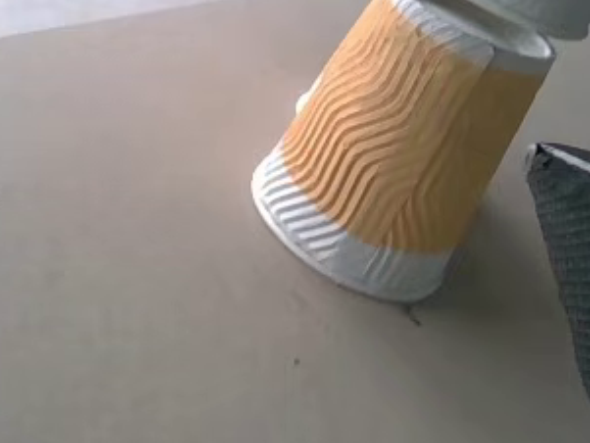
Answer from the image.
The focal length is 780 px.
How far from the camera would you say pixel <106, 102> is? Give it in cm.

26.6 cm

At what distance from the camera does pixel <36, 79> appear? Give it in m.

0.259 m

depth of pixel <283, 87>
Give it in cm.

33.9 cm

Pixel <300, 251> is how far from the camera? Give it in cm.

24.8 cm

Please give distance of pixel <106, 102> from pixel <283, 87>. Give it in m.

0.097 m

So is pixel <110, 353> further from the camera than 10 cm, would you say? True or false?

True

